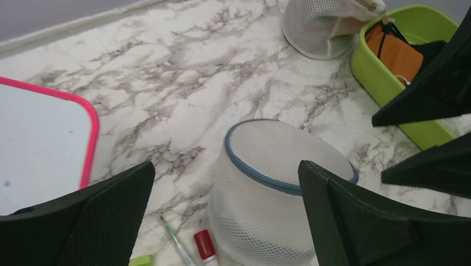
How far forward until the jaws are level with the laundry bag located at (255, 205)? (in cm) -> 3.2
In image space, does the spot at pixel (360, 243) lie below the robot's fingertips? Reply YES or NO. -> YES
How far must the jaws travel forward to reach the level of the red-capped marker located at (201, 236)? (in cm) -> 2.0
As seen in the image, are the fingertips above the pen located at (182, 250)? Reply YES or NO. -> YES
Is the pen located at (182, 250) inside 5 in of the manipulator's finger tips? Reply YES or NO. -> NO
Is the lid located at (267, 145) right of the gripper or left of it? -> right
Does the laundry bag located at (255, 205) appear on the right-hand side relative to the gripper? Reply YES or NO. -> YES
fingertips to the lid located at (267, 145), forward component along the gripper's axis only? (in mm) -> 110
